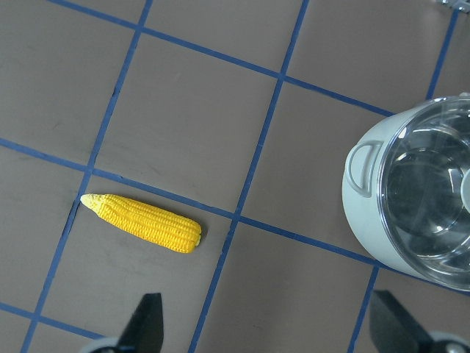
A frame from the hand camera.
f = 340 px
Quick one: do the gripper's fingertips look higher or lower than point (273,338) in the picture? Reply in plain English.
The gripper's fingertips are higher in the picture.
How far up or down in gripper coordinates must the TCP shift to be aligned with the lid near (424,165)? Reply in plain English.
The gripper's vertical error to the lid near (424,165), expressed in its own frame, is 3.9 centimeters up.
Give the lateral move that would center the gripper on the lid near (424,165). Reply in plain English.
The side-to-side move that centers the gripper on the lid near (424,165) is 27.0 centimeters to the right.
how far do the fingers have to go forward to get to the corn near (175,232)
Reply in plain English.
To be level with the corn near (175,232), the gripper must still advance 32.1 centimeters.
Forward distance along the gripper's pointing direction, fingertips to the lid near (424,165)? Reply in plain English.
The along-axis distance from the fingertips to the lid near (424,165) works out to 35.6 centimeters.
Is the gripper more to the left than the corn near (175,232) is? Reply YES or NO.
NO
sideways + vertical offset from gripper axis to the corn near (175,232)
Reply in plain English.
To line the gripper up with the corn near (175,232) in its own frame, it should move 10.1 centimeters to the left and 5.4 centimeters down.
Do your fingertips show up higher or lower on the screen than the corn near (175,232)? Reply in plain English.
In the image, the fingertips appear lower than the corn near (175,232).
